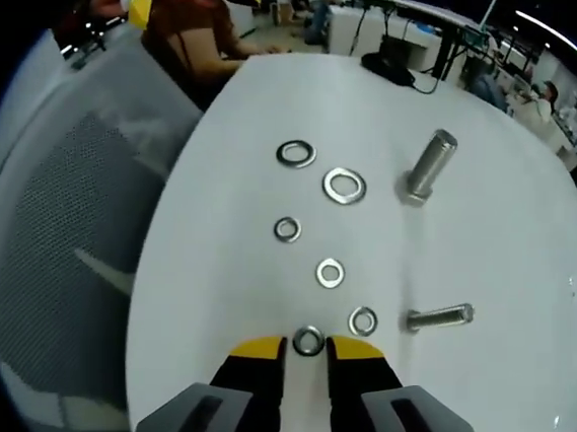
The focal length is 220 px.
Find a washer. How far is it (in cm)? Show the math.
Position in the image: (330, 273)
Opposite edges: (319, 262), (339, 283)
Size in pixels = sqrt((339 - 319)^2 + (283 - 262)^2) = 29 px
Real size ≈ 2.0 cm
Distance = focal length * real size / size in pixels = 220 * 2.0 / 29 = 15.2 cm
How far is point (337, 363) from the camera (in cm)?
8.1
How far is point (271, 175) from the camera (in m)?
0.174
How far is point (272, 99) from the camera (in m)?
0.226
